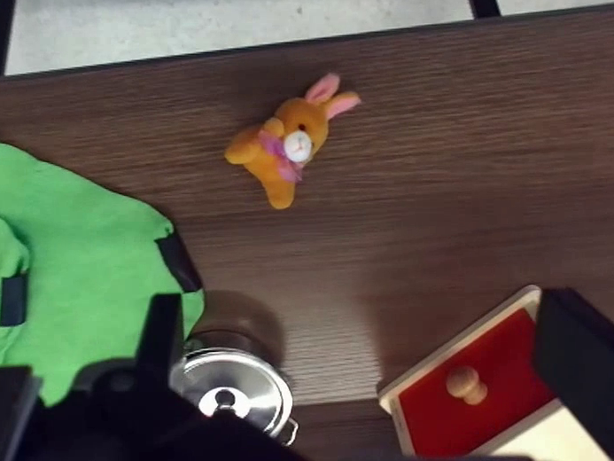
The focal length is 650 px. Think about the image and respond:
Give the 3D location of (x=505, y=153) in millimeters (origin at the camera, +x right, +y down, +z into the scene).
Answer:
(129, -50, 441)

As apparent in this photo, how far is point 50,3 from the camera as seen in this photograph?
1125mm

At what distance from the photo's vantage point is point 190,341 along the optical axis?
1.608 ft

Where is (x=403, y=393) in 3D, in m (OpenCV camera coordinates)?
(0.075, 0.128, 0.515)

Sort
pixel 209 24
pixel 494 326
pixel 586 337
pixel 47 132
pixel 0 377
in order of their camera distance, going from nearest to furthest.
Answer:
pixel 0 377 < pixel 586 337 < pixel 47 132 < pixel 494 326 < pixel 209 24

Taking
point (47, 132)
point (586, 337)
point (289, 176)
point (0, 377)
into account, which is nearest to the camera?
point (0, 377)

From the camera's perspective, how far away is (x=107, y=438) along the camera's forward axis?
0.105 m

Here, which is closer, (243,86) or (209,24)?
(243,86)

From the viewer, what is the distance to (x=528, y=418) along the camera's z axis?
1.392ft

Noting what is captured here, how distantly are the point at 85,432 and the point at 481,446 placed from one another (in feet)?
1.234

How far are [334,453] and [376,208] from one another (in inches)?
9.19

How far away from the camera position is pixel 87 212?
1.494 feet

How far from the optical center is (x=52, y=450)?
0.105 metres

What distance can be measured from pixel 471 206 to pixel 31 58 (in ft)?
3.226

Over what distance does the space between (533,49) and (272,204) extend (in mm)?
184

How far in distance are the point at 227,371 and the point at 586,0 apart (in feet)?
3.154

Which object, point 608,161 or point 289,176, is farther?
point 608,161

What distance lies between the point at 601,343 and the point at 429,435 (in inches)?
14.01

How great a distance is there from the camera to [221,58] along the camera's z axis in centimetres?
40.7

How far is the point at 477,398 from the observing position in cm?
45.8

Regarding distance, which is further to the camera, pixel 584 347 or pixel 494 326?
pixel 494 326

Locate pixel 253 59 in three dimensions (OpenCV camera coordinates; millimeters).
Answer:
(-34, -107, 407)

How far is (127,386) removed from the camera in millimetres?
109
